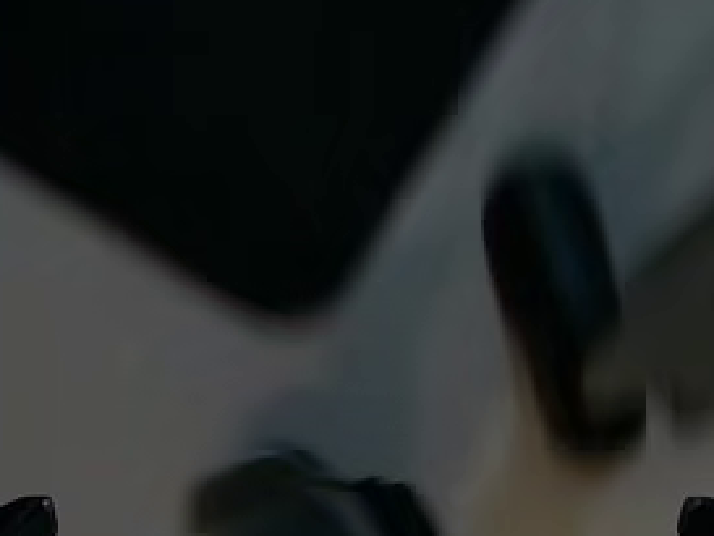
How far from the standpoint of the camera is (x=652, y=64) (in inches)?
26.56

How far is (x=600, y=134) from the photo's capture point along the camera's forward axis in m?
0.666

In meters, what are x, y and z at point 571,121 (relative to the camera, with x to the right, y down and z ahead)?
(0.129, -0.086, 0.663)

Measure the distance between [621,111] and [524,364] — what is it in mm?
164

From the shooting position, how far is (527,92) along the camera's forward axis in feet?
2.165

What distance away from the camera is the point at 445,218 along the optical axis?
657 mm

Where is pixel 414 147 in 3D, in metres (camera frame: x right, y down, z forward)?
(0.034, -0.070, 0.645)

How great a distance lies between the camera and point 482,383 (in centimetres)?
67.0

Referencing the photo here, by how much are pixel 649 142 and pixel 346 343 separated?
22.3 centimetres

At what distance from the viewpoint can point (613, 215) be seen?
0.667m

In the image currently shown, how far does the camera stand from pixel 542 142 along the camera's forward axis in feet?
2.156

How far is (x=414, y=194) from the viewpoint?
2.122 feet

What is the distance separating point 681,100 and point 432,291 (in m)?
0.192

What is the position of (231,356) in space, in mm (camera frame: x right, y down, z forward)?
(-76, 54, 640)

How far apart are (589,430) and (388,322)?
0.450 feet

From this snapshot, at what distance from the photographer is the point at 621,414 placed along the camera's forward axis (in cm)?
63.0

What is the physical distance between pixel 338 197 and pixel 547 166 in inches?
5.10
